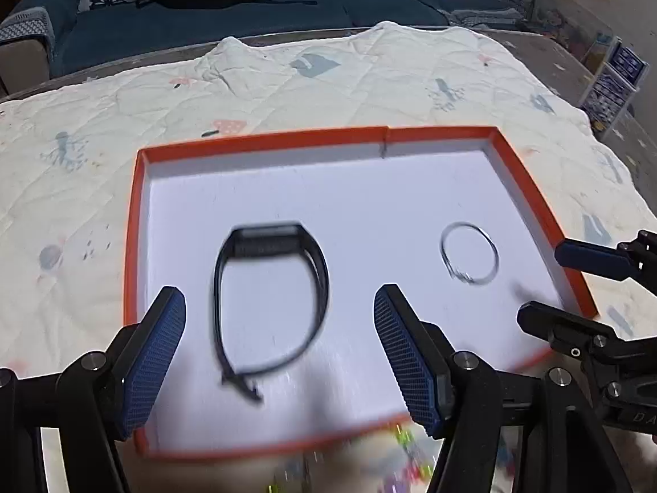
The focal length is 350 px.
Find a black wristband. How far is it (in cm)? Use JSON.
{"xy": [279, 239], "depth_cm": 20.3}
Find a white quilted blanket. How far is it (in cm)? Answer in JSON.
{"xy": [16, 239], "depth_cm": 21.5}
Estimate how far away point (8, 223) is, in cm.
22.3
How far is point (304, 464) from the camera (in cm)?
14.3
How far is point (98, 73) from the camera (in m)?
0.363
